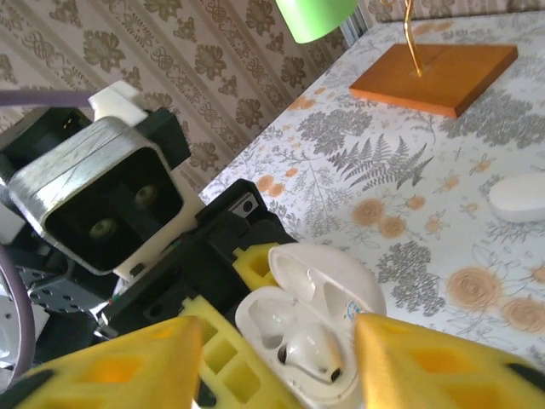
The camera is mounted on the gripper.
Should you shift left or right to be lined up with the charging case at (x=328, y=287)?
Right.
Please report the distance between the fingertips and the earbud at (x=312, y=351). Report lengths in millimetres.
13 mm.
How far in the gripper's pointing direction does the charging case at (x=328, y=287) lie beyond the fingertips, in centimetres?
0.9 cm.
